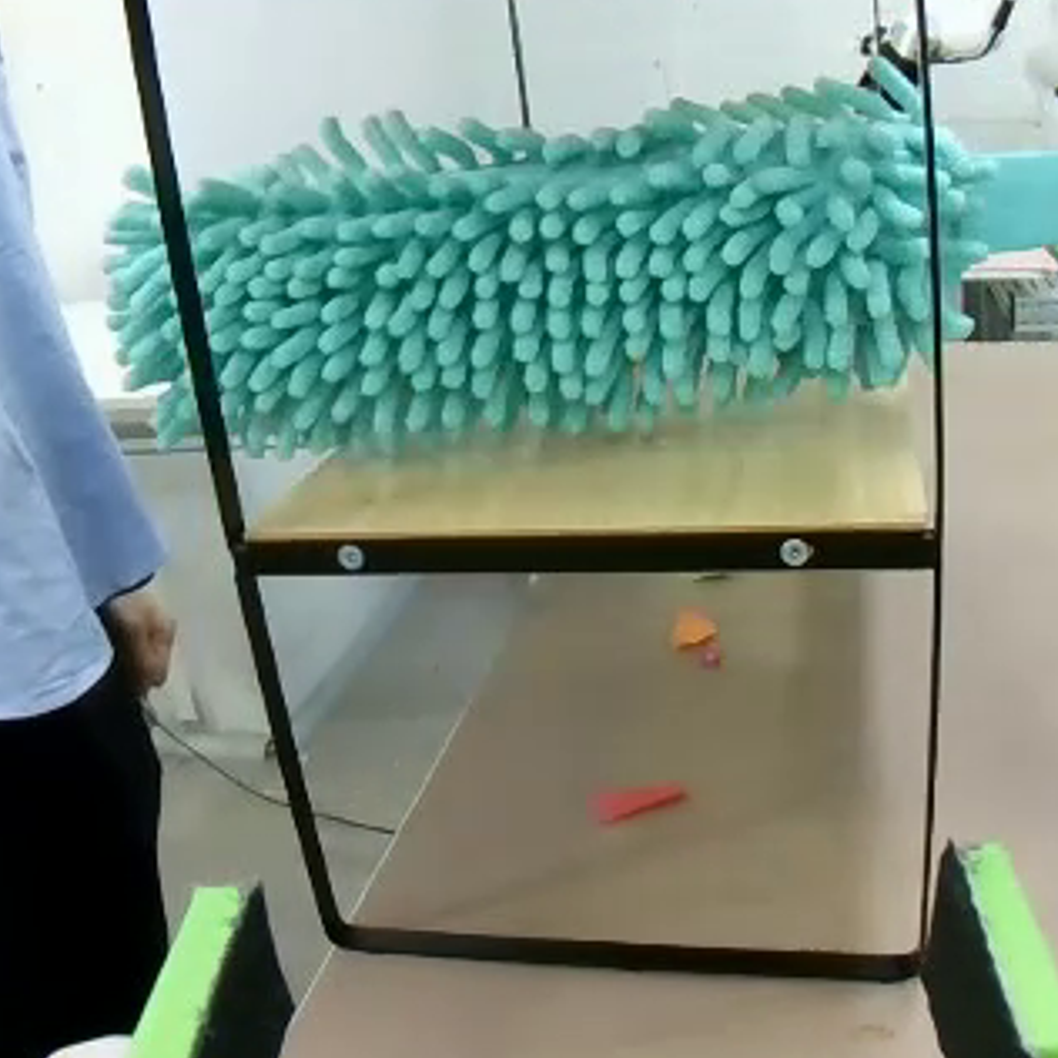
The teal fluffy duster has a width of 8.6 cm.
